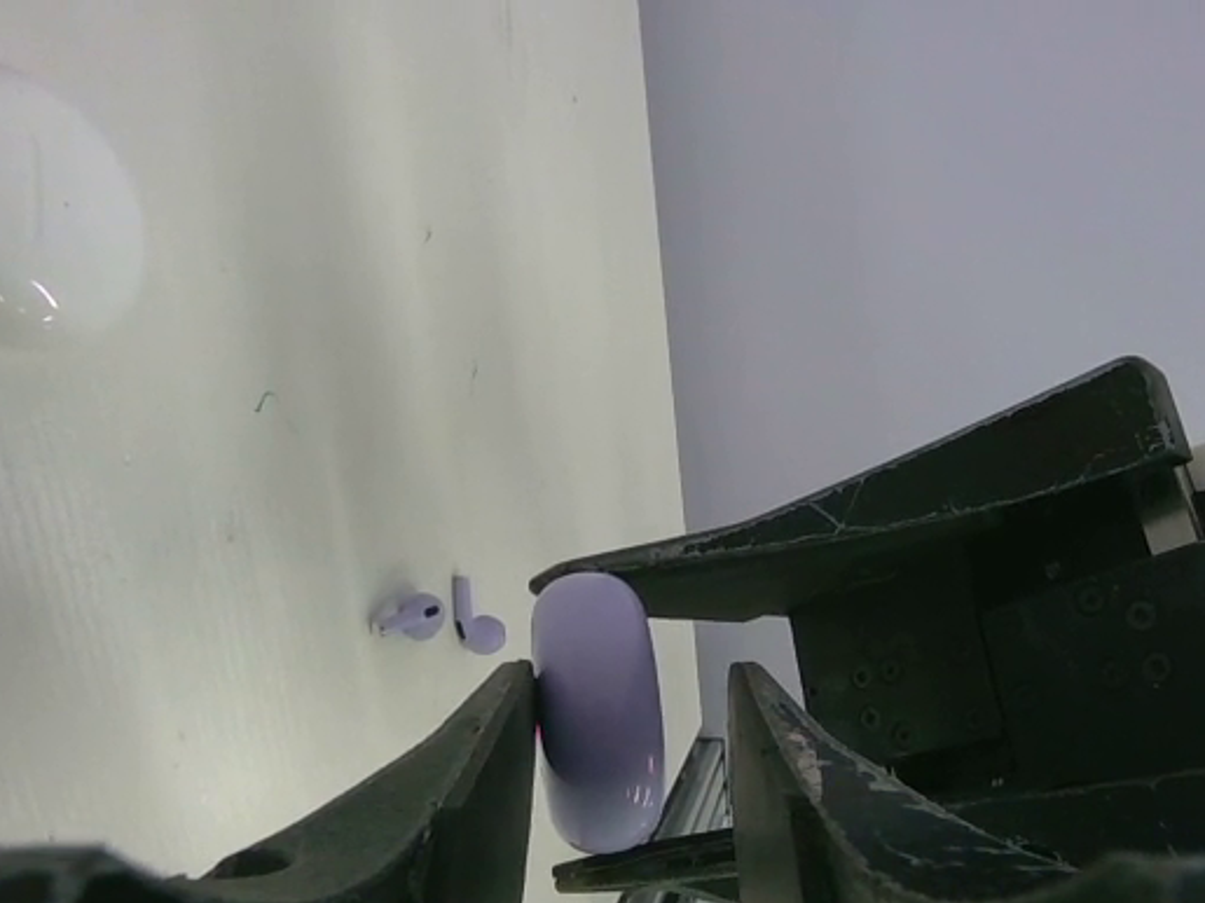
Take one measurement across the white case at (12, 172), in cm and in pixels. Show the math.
Real size ≈ 4.6 cm
Opposite edges: (12, 71), (12, 342)
Apparent size = 342 − 71 = 271 px
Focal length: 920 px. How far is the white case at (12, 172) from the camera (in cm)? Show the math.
Distance from the camera = focal length × real size / apparent size = 920 × 4.6 / 271 = 15.6 cm
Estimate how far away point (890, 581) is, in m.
0.206
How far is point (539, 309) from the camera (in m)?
0.451
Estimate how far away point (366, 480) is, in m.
0.293
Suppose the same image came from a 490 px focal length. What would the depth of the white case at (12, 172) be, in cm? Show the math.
Distance from the camera = focal length × real size / apparent size = 490 × 4.6 / 271 = 8.3 cm
